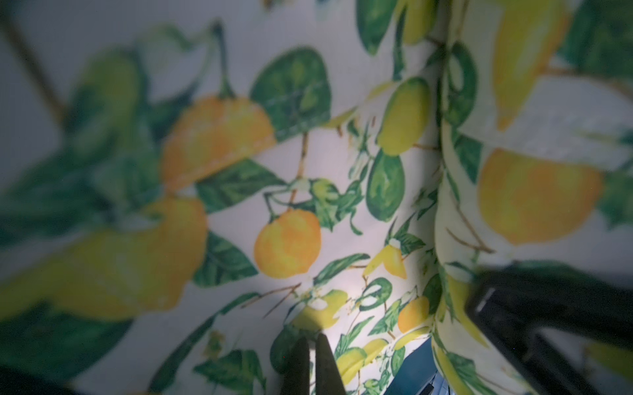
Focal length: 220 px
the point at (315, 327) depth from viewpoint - 92 millimetres
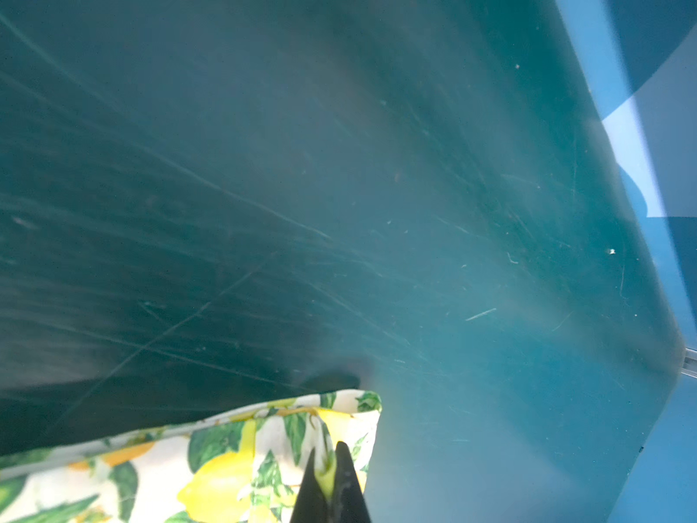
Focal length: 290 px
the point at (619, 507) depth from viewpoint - 458 millimetres
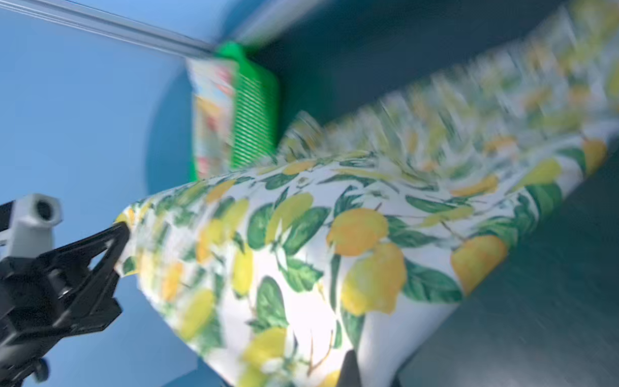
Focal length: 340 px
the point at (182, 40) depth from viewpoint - 775 millimetres
